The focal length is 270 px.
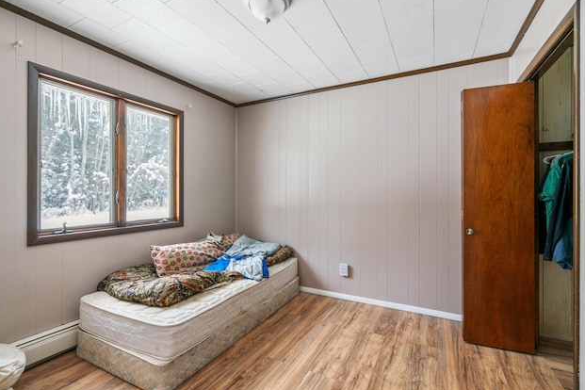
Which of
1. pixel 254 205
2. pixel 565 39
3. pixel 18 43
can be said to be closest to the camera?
pixel 565 39

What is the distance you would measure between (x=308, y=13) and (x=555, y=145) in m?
2.16

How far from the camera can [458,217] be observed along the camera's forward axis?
102 inches

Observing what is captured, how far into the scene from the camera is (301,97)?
11.1 ft

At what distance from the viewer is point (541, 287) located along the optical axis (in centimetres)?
224

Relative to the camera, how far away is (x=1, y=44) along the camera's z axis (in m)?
1.78

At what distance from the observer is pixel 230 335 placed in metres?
2.16

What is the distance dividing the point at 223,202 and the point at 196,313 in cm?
195

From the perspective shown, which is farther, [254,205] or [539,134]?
[254,205]

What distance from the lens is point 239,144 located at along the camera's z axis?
3.86 metres

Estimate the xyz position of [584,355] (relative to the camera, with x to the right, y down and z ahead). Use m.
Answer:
(1.26, 0.69, 1.15)

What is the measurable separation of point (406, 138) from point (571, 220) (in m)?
1.45

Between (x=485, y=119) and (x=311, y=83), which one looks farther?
(x=311, y=83)

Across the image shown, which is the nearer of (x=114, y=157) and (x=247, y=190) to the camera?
(x=114, y=157)

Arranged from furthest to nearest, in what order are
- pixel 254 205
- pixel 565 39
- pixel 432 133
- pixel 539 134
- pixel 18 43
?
pixel 254 205
pixel 432 133
pixel 539 134
pixel 18 43
pixel 565 39

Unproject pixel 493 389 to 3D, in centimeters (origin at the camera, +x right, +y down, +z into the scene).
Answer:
(126, 122, 168)

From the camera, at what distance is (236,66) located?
2.71 m

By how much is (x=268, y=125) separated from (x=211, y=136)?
77 centimetres

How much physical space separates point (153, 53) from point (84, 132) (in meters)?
0.92

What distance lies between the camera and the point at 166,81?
9.44 feet

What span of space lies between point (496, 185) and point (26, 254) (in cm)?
351

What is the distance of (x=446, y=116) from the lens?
265 cm

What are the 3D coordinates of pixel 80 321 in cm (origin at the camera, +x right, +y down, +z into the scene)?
(-163, 97, 206)
